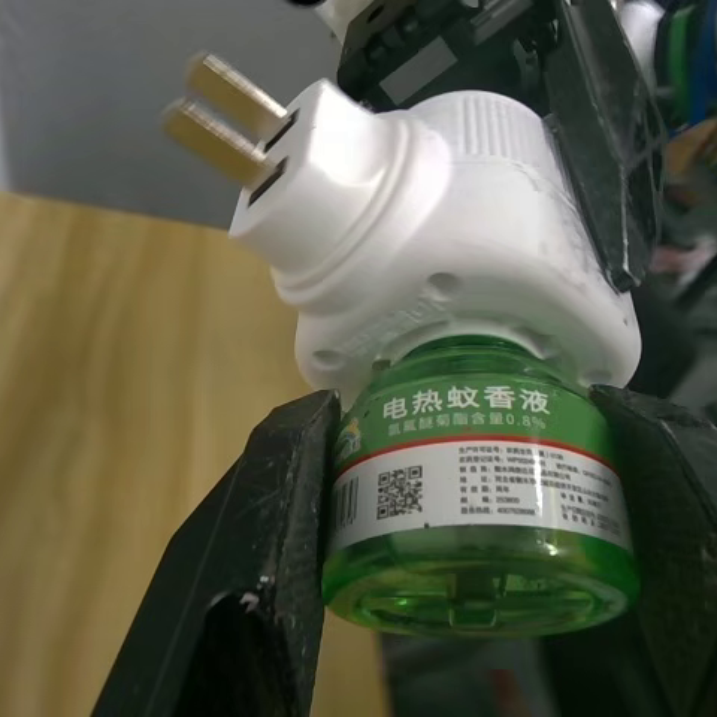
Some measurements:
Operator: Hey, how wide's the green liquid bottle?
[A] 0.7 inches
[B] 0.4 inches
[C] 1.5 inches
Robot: C
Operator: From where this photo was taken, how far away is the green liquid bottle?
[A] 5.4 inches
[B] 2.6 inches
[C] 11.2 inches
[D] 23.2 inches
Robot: B
